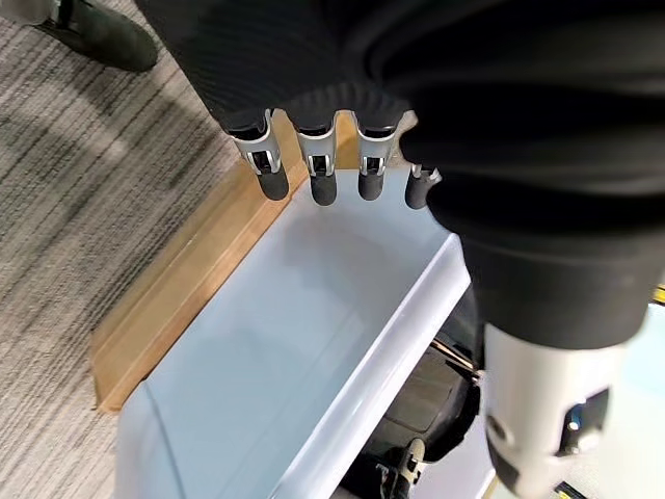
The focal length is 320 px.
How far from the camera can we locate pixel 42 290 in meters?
0.472

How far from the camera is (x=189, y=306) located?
1.336 ft

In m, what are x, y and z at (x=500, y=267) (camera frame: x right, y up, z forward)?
(0.029, 0.000, 0.059)

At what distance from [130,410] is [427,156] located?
446 mm

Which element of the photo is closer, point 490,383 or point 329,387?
point 490,383

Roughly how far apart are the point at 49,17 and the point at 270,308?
1.411 ft

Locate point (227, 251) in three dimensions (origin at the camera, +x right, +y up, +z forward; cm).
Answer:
(-14.4, 2.3, 41.6)

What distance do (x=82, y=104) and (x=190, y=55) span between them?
1.710ft

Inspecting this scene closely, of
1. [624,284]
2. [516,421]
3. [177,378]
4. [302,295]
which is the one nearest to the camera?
[624,284]

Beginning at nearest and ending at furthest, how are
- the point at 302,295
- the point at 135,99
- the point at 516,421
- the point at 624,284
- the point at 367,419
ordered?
1. the point at 624,284
2. the point at 516,421
3. the point at 367,419
4. the point at 302,295
5. the point at 135,99

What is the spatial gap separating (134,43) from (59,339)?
442 millimetres

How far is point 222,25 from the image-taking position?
0.062m

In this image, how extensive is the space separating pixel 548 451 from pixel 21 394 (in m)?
0.691

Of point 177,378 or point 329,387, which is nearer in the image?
point 329,387

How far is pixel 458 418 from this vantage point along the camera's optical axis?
0.449 m

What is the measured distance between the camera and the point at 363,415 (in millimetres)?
199

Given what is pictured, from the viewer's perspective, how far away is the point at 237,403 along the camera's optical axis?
265 millimetres

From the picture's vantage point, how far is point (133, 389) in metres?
0.398

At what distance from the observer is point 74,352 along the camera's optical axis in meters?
0.511

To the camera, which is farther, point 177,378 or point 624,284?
point 177,378

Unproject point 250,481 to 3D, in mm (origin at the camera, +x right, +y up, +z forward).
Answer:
(-56, -135, 208)

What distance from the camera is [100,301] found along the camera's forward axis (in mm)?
510

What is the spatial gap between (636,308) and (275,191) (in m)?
0.153
